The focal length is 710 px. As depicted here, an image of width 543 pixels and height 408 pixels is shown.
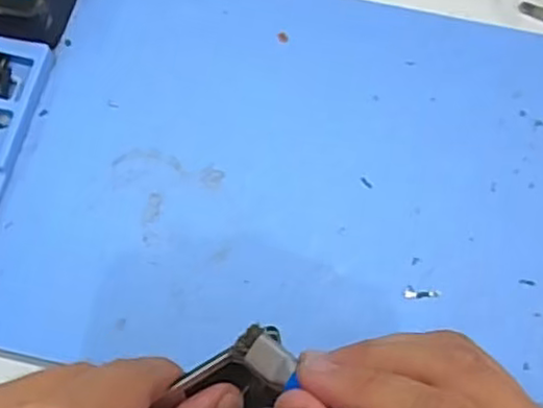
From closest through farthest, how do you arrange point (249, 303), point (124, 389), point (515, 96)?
point (124, 389)
point (249, 303)
point (515, 96)

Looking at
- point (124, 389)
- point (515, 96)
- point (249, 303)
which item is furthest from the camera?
point (515, 96)

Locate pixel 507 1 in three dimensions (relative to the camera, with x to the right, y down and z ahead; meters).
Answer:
(0.133, -0.114, 0.399)

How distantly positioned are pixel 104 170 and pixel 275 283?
0.102 metres

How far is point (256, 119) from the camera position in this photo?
36.7 cm

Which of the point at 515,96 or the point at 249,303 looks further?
the point at 515,96

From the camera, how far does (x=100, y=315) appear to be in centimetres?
32.9

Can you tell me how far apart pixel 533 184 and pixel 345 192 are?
9.4cm

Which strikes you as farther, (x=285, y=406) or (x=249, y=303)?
(x=249, y=303)

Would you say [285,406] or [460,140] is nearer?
[285,406]

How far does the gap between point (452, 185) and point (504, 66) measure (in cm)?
7.6

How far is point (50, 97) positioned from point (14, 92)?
17 mm

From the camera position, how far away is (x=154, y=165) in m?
0.357

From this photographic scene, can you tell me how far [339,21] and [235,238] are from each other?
0.135 metres

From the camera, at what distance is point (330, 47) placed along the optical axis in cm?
38.1

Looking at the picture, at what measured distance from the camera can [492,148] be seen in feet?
1.174

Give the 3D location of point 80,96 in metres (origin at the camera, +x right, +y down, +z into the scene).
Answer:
(-0.097, -0.055, 0.369)

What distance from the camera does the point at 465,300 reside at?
1.078 feet

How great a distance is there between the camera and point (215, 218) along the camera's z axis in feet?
1.138

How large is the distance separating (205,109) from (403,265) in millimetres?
128

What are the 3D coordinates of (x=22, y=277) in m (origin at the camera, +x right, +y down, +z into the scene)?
(-0.116, 0.034, 0.336)

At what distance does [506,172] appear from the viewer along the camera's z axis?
0.354 m

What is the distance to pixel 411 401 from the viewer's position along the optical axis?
7.82 inches
